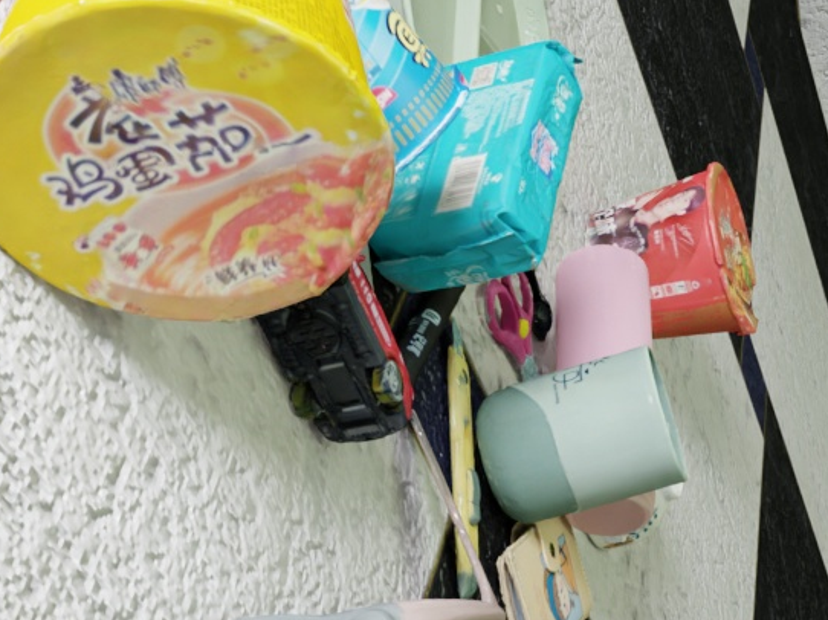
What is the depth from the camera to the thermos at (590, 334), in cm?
92.8
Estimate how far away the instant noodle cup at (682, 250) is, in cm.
111.6
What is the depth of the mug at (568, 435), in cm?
82.2
